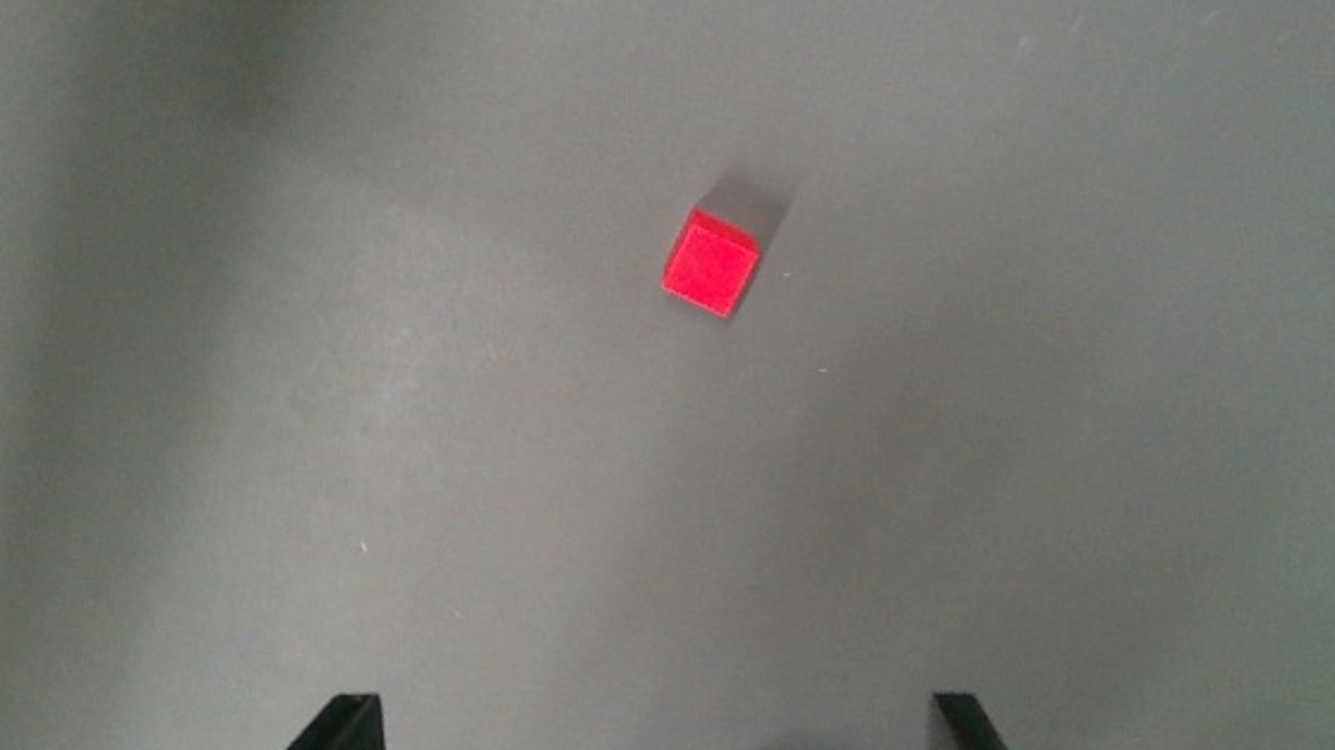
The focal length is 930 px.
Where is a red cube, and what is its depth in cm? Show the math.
Pixel: (710, 264)
Edge pixels: (691, 303), (730, 226)
Size in pixels = √((730 − 691)² + (303 − 226)²) = 86 px
True size ≈ 4.2 cm
Depth = focal length × true size ÷ size in pixels = 930 × 4.2 ÷ 86 = 45.4 cm
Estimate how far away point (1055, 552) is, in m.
0.554
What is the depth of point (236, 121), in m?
0.454
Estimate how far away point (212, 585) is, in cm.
56.6
